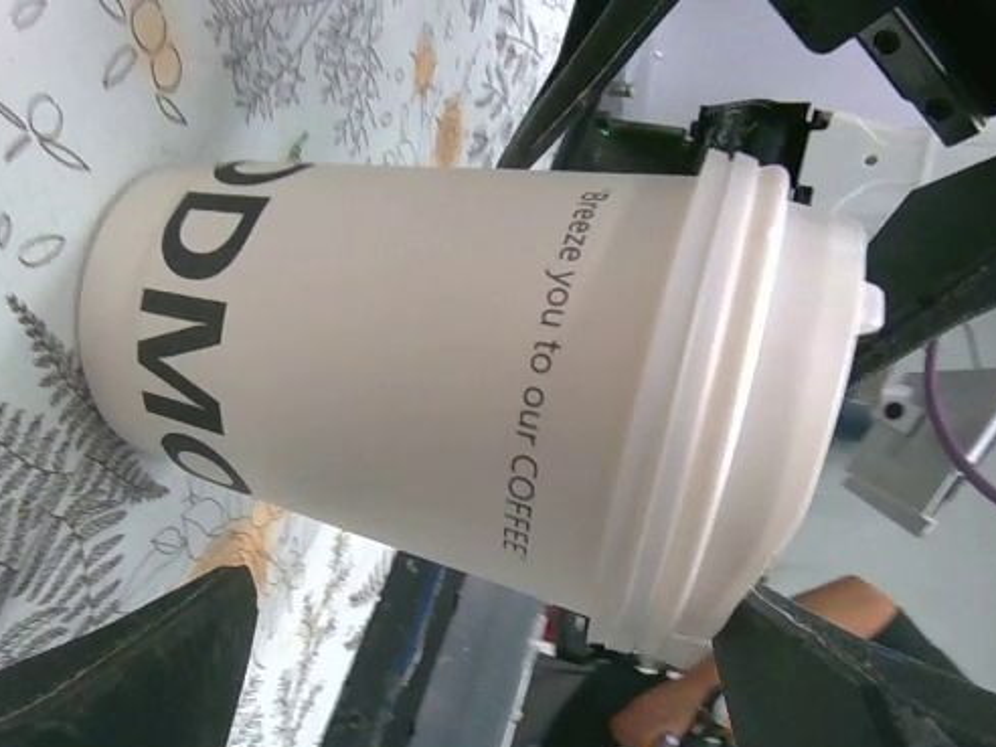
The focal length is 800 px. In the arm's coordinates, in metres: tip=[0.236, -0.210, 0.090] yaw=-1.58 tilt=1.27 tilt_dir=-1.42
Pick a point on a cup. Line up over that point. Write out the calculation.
Cup: pixel (559, 385)
Spot straight below the gripper: (123, 501)
Offset right in the picture: about -0.003 m
Offset up in the picture: about 0.050 m
Picture right, in the arm's axes = (cos(yaw), sin(yaw)) = (cos(-1.58), sin(-1.58)) = (-0.009, -1.000)
Picture up, in the arm's axes = (-sin(yaw), cos(yaw)) = (1.000, -0.009)
Move = offset right * picture right + offset up * picture up = -0.003 * (-0.009, -1.000) + 0.050 * (1.000, -0.009) = (0.050, 0.003) m
Target = tip + move = (0.236, -0.210) + (0.050, 0.003) = (0.286, -0.207) m
Distance to move = sqrt(0.050^2 + 0.003^2) = 0.050 m
Lined up already (within 0.02 m)? 0.050 >= 0.02, so no
